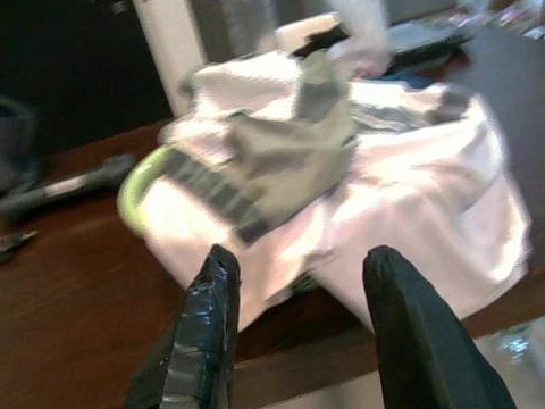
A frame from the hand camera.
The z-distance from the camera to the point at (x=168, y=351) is 2.8 in.
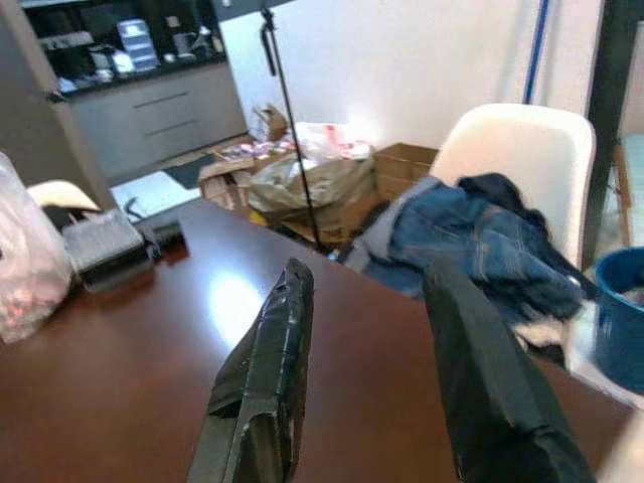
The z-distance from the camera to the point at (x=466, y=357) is 2.9 in.
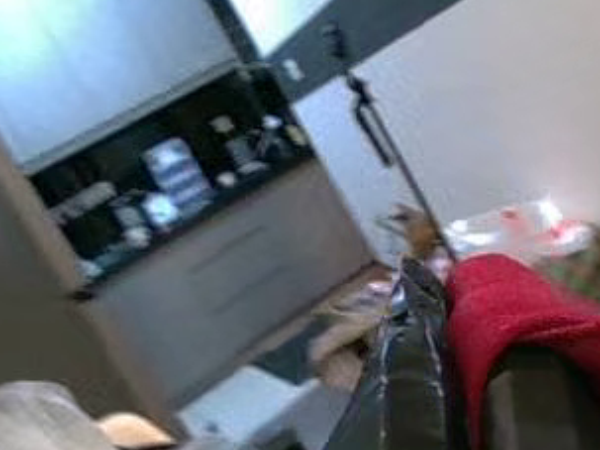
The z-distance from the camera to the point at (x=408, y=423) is 2.7 in.
